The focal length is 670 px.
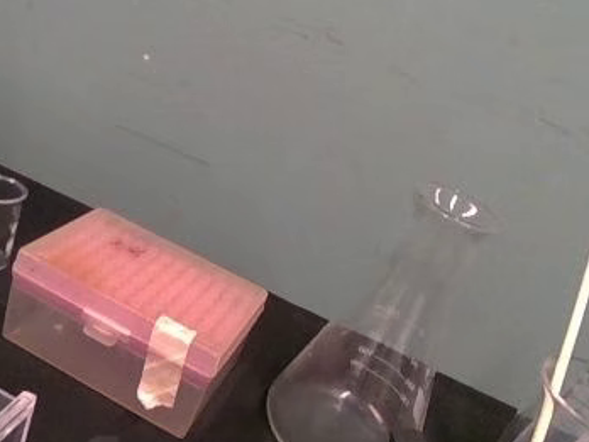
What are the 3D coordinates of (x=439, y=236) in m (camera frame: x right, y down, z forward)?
(0.064, 0.007, 0.309)

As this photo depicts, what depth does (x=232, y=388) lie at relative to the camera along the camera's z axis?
0.38 metres

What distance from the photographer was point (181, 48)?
719 mm

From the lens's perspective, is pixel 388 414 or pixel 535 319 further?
pixel 535 319

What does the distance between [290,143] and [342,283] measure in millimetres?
169

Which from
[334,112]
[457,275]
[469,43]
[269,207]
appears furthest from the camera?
[269,207]

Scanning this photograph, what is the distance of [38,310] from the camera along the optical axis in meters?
0.33

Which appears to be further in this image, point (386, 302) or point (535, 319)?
point (535, 319)

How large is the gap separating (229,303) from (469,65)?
0.41m

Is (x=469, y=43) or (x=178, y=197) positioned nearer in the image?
(x=469, y=43)

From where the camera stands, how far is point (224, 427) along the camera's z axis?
0.35 meters

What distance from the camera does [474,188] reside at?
2.297 ft

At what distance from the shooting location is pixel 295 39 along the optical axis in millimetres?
691

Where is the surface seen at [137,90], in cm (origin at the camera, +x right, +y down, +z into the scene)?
(-17.9, -14.9, 74.5)

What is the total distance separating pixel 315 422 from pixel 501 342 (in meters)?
0.46

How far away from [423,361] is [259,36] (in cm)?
45.9

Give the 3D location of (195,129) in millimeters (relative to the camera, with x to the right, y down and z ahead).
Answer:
(-113, -103, 744)

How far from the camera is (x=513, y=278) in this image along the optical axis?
28.32 inches

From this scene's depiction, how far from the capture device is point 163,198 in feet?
2.56

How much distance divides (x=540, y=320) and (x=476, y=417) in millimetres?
310

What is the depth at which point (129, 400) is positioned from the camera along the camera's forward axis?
32.9 centimetres

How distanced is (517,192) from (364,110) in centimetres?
17.1

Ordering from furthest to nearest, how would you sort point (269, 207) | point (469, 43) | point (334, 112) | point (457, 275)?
point (269, 207) → point (334, 112) → point (469, 43) → point (457, 275)
